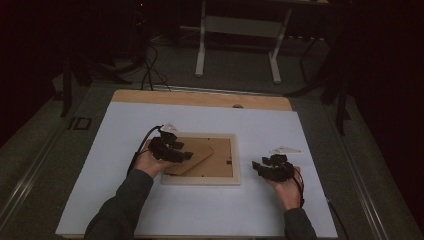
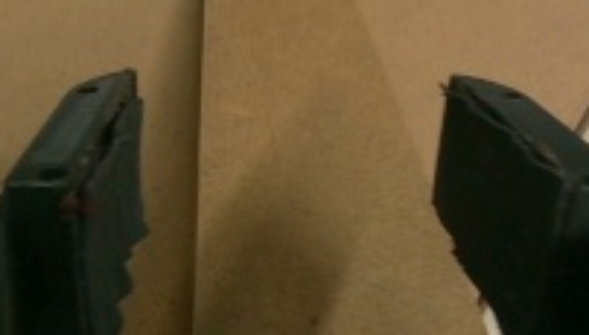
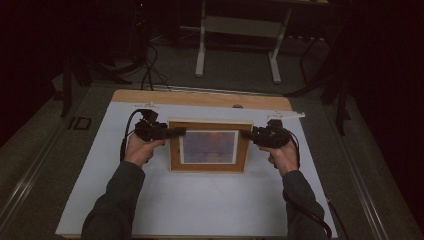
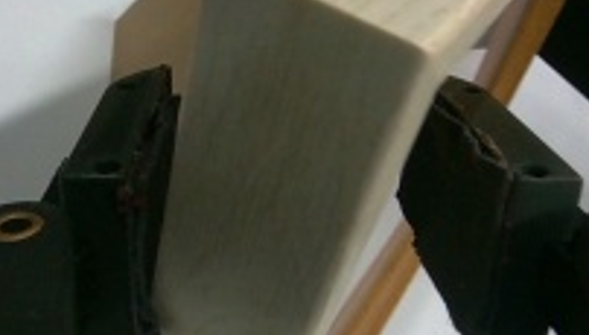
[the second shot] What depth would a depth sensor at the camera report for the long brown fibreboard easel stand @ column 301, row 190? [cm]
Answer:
14 cm.
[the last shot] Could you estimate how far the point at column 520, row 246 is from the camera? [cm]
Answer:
7 cm.
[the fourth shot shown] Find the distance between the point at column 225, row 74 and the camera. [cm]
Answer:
7 cm.
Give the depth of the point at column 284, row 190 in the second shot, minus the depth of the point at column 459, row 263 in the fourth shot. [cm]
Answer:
5 cm.
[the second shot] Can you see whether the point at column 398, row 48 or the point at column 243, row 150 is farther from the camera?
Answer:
The point at column 398, row 48.
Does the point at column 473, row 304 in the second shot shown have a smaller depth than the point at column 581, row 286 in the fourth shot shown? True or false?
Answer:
False.
